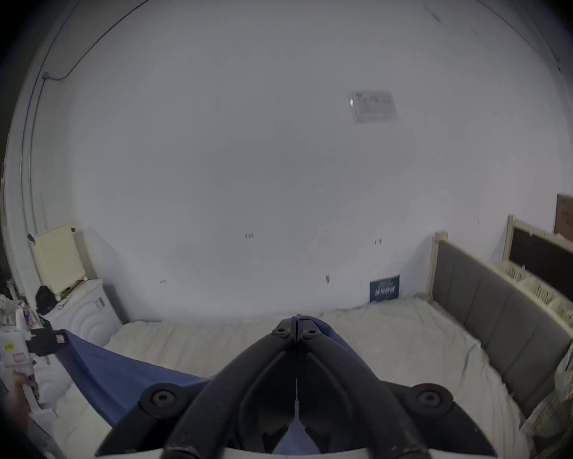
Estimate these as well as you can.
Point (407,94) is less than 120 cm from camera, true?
yes

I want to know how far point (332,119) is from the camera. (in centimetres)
73.7

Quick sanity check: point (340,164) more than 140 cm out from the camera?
no

